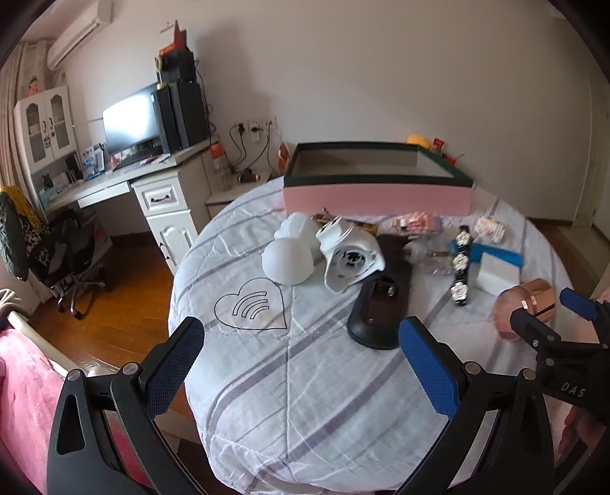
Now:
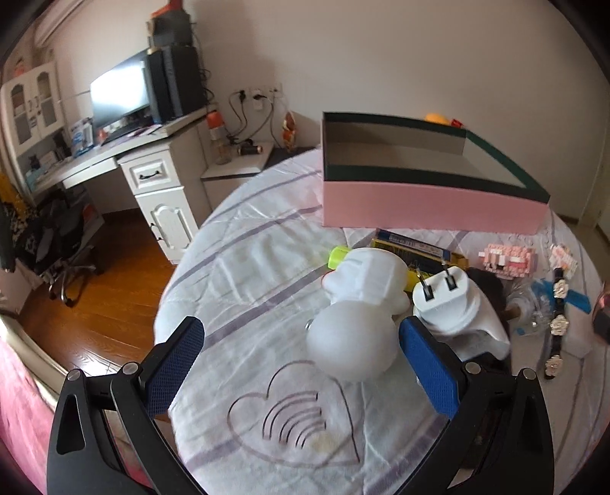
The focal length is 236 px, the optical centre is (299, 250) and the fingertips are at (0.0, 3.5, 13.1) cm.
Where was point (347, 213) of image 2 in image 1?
[302, 207]
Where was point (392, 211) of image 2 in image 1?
[338, 204]
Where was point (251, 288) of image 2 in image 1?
[237, 248]
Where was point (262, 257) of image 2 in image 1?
[245, 233]
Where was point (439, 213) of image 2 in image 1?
[379, 204]
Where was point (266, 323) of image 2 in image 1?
[243, 262]
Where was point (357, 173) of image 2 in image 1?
[310, 180]
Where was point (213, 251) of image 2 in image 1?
[216, 233]
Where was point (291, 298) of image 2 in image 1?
[259, 251]
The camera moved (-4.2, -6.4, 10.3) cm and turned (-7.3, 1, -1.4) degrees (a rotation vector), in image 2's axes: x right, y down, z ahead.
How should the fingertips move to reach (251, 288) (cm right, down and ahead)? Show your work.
Match in image 1: (237, 248)
Lens distortion: small
Without the rotation = (237, 248) rotated by (7.3, -1, 1.4) degrees = (232, 216)
Shift in y = 216 - 288 = -72 px
Pixels from centre = 216 - 250 = -34 px
Depth = (focal length * move down - pixels from centre * move ahead) / shift = (236 * (-6.4) - (-34) * 10.3) / (-72) = (-1510.4 - (-350.2)) / (-72) = -1160.2 / (-72) = 16.1 cm
Right of the camera = (x - centre x) * depth / focal length = (251 - 299) * 16.1 / 236 = -3.3 cm
Down from the camera = (y - centre y) * depth / focal length = (288 - 250) * 16.1 / 236 = 2.6 cm
Offset = (right, down, depth) - fingertips = (-3.3, 2.6, 16.1) - (0.0, 3.5, 13.1) = (-3.3, -0.9, 3.0) cm
Would the fingertips close on that exact spot? no
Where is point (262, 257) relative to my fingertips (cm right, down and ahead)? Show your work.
Match in image 1: (245, 233)
Lens distortion: small
Without the rotation = (245, 233) rotated by (7.3, -1, 1.4) degrees = (240, 201)
Shift in y = 201 - 257 = -56 px
Pixels from centre = 201 - 250 = -49 px
Depth = (focal length * move down - pixels from centre * move ahead) / shift = (236 * (-6.4) - (-49) * 10.3) / (-56) = (-1510.4 - (-504.7)) / (-56) = -1005.7 / (-56) = 18.0 cm
Right of the camera = (x - centre x) * depth / focal length = (262 - 299) * 18.0 / 236 = -2.8 cm
Down from the camera = (y - centre y) * depth / focal length = (257 - 250) * 18.0 / 236 = 0.5 cm
Offset = (right, down, depth) - fingertips = (-2.8, 0.5, 18.0) - (0.0, 3.5, 13.1) = (-2.8, -3.0, 4.9) cm
Would the fingertips close on that exact spot? no
